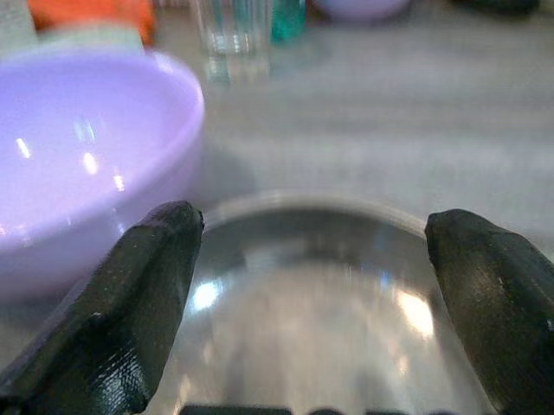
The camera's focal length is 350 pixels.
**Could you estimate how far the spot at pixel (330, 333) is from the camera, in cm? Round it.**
Roughly 13 centimeters from the viewpoint.

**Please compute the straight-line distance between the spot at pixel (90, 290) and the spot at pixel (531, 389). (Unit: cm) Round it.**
They're about 8 centimeters apart.

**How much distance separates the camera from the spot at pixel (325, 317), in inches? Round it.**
It's 5 inches away.

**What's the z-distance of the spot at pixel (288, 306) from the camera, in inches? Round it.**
5 inches.

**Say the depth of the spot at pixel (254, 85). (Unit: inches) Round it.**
11 inches or so.

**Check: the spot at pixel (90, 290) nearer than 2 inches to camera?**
no

